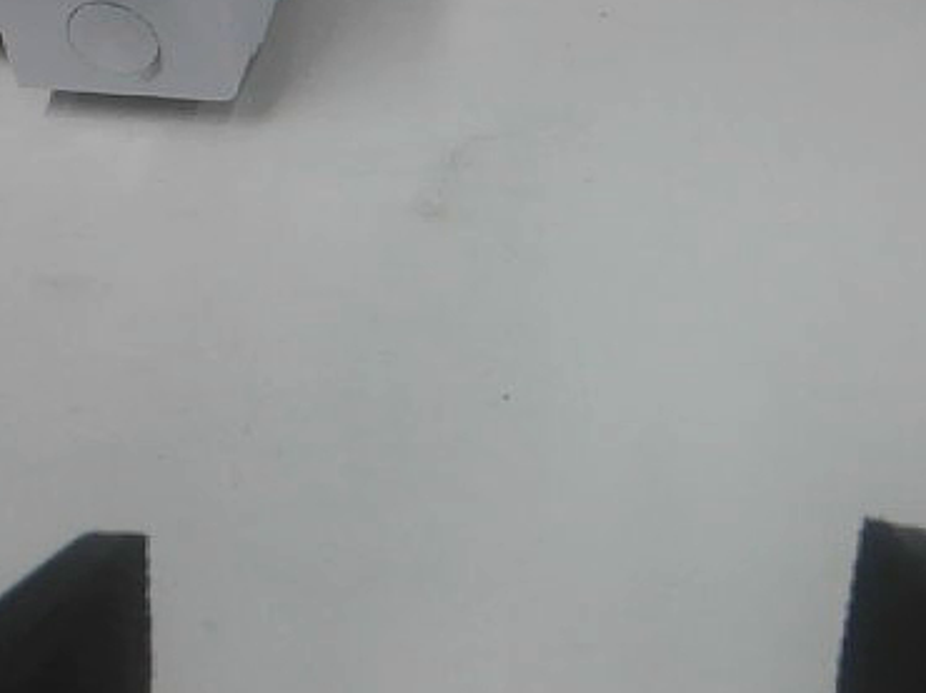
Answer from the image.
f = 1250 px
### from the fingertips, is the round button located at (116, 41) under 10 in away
no

